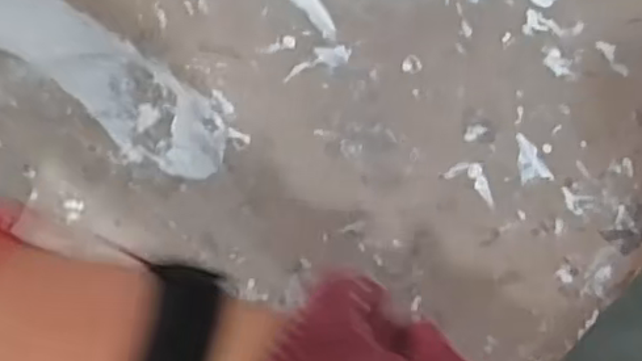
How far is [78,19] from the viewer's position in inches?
14.53

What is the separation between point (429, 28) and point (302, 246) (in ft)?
0.400

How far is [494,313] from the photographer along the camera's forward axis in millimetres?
364

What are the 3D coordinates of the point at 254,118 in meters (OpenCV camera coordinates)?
(-0.030, -0.030, 0.368)

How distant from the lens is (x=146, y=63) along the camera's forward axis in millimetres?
367

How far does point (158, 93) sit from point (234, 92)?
3.4 centimetres

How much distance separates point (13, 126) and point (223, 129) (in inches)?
3.63

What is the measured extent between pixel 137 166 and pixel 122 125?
0.020m

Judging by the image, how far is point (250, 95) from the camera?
1.207ft

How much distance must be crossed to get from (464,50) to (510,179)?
6.7 centimetres

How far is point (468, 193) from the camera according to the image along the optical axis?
0.365 meters

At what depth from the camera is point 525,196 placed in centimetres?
36.4

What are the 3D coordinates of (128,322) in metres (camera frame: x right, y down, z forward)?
(-0.047, 0.035, 0.203)

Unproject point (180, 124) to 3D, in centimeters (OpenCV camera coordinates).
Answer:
(-6.4, -2.7, 36.7)

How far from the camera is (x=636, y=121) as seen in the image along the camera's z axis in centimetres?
36.5

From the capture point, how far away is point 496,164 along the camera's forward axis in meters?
0.364

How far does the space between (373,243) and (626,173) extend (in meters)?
0.131

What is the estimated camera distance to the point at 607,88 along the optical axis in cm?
36.7
